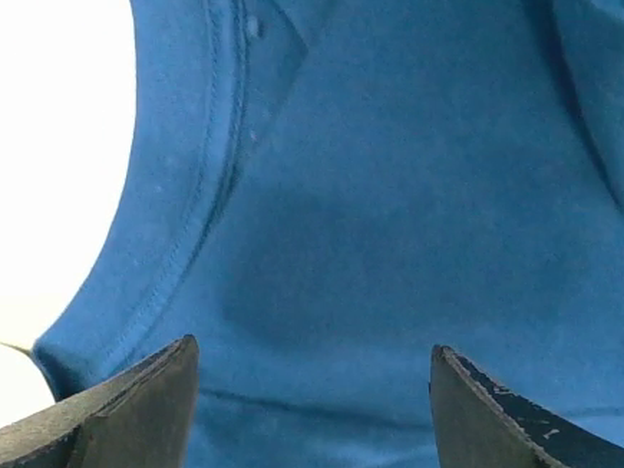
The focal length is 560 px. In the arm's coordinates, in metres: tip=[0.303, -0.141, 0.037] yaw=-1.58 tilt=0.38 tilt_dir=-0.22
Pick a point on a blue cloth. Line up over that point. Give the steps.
Blue cloth: at (511, 151)
Spot straight below the gripper: (309, 307)
Offset right in the image ~ 0.054 m
Offset up in the image ~ 0.048 m
Image right, in the arm's axes = (cos(yaw), sin(yaw)) = (cos(-1.58), sin(-1.58)) = (-0.009, -1.000)
Image up, in the arm's axes = (-sin(yaw), cos(yaw)) = (1.000, -0.009)
Move = offset right * image right + offset up * image up = 0.054 * (-0.009, -1.000) + 0.048 * (1.000, -0.009) = (0.048, -0.054) m
New position = tip + move = (0.303, -0.141) + (0.048, -0.054) = (0.351, -0.195) m
Distance to move = sqrt(0.048**2 + (-0.054)**2) = 0.072 m
Lined up already (within 0.02 m)? 0.072 >= 0.02, so no
